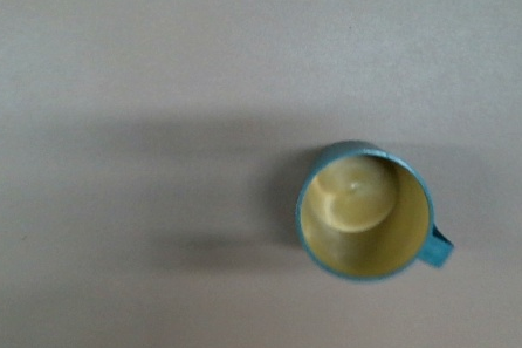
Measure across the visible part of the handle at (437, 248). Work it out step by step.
True span ≈ 2.1 cm
Edges: (428, 263), (444, 237)
Span in the image = √((444 - 428)² + (263 - 237)²) = 31 px
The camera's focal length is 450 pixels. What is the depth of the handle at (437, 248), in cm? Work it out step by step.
Depth = focal length × true span / span in the image = 450 × 2.1 / 31 = 30.5 cm
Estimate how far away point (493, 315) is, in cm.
37.9
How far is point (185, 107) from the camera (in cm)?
35.0
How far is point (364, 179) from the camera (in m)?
0.35
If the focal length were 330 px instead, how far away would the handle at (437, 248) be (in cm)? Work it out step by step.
Depth = focal length × true span / span in the image = 330 × 2.1 / 31 = 22.4 cm
